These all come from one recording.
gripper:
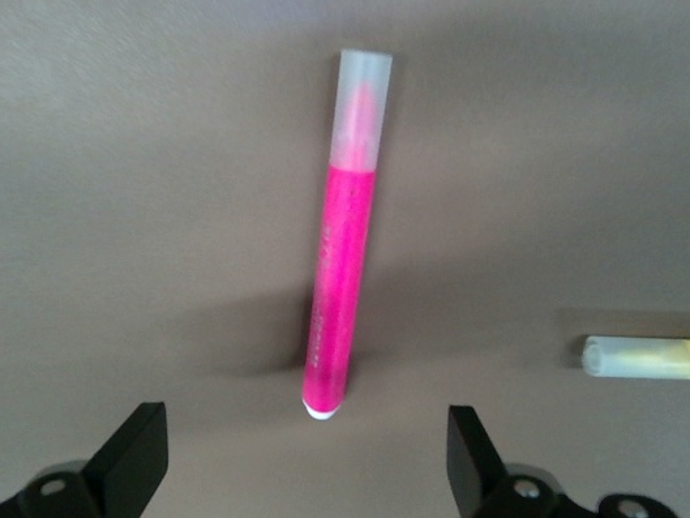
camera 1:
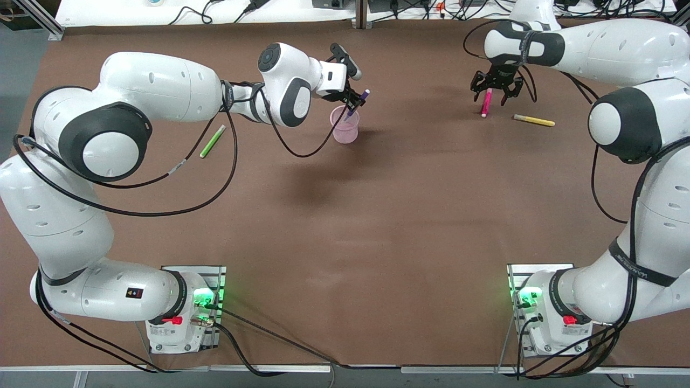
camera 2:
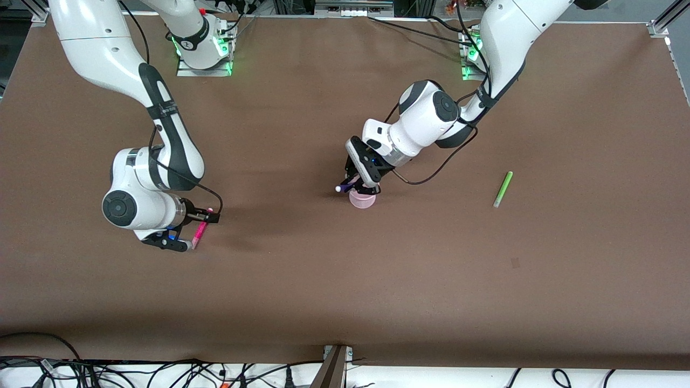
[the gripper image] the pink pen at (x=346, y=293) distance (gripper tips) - 4.3 centimeters
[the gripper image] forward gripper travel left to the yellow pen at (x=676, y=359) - 2.5 centimeters
